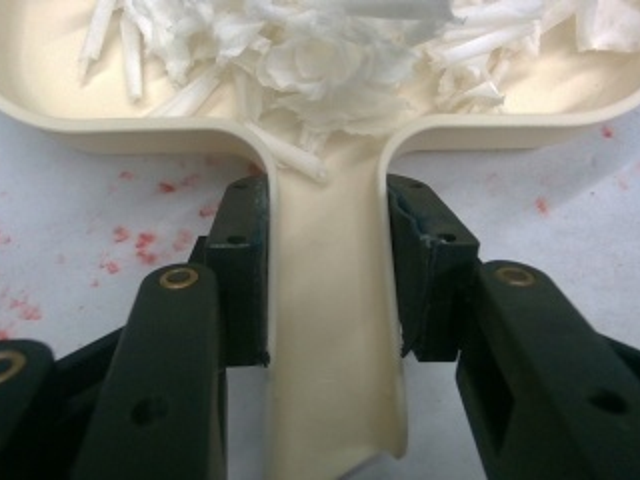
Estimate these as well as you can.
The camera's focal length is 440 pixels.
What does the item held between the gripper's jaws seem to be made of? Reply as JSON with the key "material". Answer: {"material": "plastic"}
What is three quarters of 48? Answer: It is 36.
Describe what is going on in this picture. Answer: A black two-fingered gripper is holding the handle of a cream-coloured scoop that looks like a dustpan. The scoop holds a pile of crumpled and rolled white scraps that look like paper or tissue. Beneath it is a pale surface with scattered red marks.
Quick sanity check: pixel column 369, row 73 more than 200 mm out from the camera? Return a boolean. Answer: false
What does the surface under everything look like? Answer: It is a pale, whitish surface with small red specks on it.
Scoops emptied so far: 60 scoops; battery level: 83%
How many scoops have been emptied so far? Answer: 60 scoops have been emptied so far.
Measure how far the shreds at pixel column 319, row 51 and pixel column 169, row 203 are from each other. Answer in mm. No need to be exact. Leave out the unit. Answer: 57
